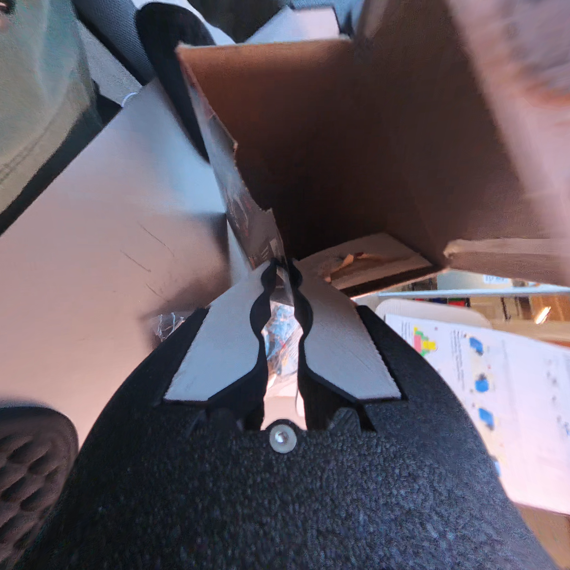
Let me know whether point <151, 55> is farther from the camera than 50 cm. no
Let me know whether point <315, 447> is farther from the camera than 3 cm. yes
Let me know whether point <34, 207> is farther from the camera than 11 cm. yes
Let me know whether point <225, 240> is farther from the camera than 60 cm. no
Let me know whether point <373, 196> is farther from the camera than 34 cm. no
